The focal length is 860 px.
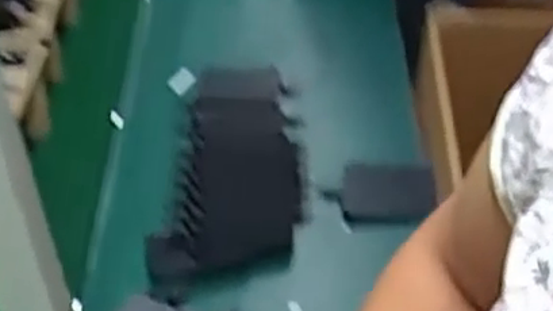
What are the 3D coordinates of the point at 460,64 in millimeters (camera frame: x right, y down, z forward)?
(225, -112, 1062)

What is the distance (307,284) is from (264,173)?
0.148 meters

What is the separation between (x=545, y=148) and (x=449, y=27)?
76.9cm

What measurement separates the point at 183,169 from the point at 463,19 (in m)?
0.392

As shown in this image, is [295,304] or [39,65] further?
[39,65]

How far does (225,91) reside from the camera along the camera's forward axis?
3.307 ft

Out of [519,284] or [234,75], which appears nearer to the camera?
[519,284]

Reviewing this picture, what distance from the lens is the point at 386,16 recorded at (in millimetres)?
1597

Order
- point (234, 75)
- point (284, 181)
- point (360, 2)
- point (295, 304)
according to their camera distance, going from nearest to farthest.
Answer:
point (295, 304), point (284, 181), point (234, 75), point (360, 2)

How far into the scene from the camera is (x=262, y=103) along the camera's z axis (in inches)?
39.81

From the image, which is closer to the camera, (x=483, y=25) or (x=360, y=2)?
(x=483, y=25)

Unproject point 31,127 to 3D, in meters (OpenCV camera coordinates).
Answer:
(-0.269, -0.030, 0.946)

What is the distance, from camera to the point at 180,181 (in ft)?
2.973

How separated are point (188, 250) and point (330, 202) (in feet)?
0.549

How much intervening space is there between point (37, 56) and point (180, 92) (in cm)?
18.9

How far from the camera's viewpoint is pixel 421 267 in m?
0.447

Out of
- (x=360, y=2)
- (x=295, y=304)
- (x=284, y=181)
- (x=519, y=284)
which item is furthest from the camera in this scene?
(x=360, y=2)

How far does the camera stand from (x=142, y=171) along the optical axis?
0.984 meters

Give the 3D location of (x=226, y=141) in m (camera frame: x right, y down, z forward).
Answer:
(-0.056, -0.016, 0.960)

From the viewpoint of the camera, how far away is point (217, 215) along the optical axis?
86.1cm

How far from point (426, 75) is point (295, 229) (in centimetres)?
35.9

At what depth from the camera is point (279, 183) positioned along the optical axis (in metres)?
0.911

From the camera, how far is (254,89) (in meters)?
1.024
